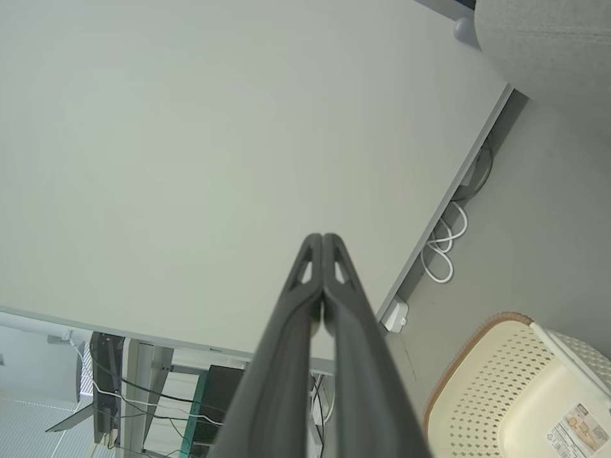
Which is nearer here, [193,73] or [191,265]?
[193,73]

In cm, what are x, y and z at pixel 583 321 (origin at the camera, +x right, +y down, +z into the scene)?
(41.9, 14.1, 43.1)

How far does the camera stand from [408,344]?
0.847 meters

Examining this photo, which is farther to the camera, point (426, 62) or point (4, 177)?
point (4, 177)

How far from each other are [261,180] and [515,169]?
0.548 m

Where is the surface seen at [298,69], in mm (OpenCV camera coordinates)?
(-13, -299, 578)

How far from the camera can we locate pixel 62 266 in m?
0.760

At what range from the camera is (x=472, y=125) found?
0.646 m

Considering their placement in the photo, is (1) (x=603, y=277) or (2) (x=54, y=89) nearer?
(1) (x=603, y=277)

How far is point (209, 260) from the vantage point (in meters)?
0.773

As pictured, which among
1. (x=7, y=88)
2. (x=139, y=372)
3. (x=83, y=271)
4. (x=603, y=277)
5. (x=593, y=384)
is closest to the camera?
(x=593, y=384)

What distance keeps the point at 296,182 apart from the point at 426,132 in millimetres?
299

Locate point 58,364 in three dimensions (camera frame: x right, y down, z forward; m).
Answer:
(-0.743, 0.407, 0.951)

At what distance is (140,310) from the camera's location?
2.754ft

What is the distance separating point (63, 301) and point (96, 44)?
626 mm

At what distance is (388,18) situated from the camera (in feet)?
1.782

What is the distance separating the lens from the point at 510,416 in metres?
0.490

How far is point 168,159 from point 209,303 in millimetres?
389

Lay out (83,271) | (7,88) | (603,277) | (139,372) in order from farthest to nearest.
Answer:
(139,372) → (83,271) → (7,88) → (603,277)

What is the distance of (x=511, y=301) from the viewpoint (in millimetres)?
565

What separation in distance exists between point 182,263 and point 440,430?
64.2 centimetres

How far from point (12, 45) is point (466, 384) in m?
0.960

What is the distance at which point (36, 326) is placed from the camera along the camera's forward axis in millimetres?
877
